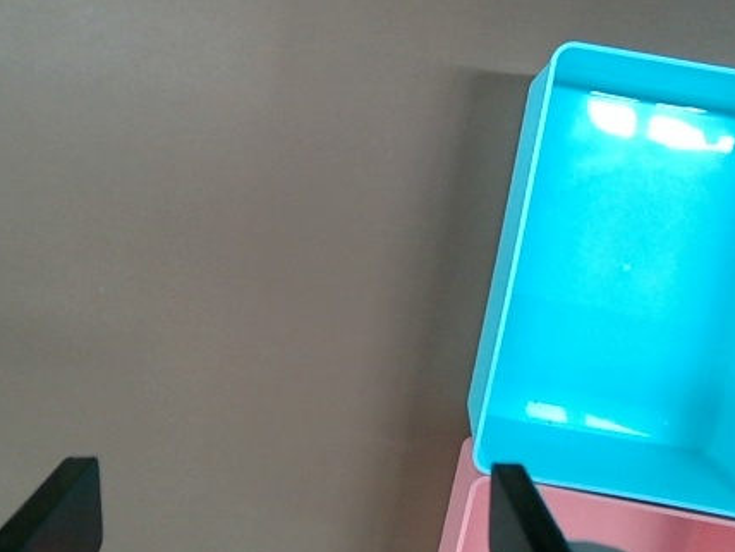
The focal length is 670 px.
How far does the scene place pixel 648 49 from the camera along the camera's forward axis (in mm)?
552

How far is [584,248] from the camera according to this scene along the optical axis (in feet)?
1.92

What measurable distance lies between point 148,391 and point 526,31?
457 millimetres

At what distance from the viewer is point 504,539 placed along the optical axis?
13.8 centimetres

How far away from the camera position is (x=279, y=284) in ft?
1.92

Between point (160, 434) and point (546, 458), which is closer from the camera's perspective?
point (546, 458)

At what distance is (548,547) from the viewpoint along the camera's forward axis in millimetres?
119

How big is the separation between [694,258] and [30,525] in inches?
22.94

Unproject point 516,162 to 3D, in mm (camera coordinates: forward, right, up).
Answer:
(556, 124, 95)

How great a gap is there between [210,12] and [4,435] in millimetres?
428

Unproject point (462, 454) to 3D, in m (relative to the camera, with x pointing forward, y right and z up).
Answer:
(0.602, 0.084, -0.157)

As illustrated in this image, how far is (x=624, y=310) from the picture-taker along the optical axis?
594 millimetres

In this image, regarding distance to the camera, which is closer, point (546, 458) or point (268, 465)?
point (546, 458)

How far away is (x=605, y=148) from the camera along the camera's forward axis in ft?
1.87

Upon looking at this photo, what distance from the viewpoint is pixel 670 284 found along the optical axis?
590 mm

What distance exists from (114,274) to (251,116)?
0.19 m

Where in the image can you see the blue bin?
(512, 286)
